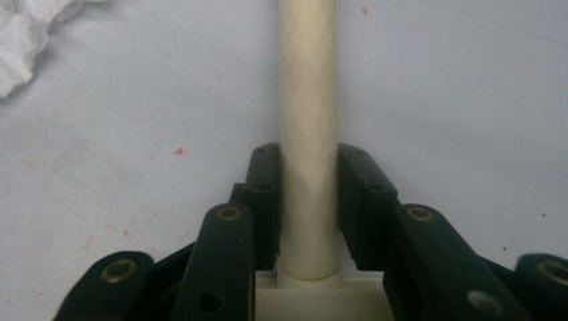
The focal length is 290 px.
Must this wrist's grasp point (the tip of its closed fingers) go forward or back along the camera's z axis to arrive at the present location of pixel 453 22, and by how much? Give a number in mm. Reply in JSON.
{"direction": "forward", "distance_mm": 28}

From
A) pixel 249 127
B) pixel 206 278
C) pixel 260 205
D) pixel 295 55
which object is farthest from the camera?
pixel 249 127

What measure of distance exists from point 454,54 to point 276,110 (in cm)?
8.8

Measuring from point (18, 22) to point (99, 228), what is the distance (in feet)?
0.328

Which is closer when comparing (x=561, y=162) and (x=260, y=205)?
(x=260, y=205)

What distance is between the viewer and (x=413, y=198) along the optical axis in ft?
0.375

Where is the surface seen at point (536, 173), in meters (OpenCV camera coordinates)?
(0.104, 0.005, 0.119)

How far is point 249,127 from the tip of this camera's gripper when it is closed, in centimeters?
3.1

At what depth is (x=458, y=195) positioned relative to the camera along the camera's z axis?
0.115 metres

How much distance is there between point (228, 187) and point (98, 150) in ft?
0.177

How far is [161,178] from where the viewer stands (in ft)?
0.370

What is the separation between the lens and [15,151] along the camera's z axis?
11.3 centimetres

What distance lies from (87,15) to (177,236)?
0.111 metres

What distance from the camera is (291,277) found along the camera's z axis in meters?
0.085

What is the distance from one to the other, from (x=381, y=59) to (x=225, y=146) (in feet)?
0.263

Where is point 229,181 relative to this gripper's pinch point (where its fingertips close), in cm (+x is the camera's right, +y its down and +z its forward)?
(-3.0, 0.2, 0.1)

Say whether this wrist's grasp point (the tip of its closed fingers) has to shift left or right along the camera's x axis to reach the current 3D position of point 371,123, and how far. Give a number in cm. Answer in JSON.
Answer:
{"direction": "right", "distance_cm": 2.8}

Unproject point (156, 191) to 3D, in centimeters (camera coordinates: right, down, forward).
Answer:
(-4.9, 1.2, 11.1)

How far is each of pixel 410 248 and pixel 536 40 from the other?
0.471ft

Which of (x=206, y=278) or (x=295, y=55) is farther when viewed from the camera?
(x=295, y=55)

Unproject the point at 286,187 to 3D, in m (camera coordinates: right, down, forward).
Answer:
(0.001, 0.009, 0.090)

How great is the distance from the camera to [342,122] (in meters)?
0.122

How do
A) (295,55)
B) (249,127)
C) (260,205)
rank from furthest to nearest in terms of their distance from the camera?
(249,127), (295,55), (260,205)

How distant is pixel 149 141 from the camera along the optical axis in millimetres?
117

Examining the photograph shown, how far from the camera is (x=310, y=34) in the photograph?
9.6cm

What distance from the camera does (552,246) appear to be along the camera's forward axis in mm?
111

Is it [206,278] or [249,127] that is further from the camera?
[249,127]
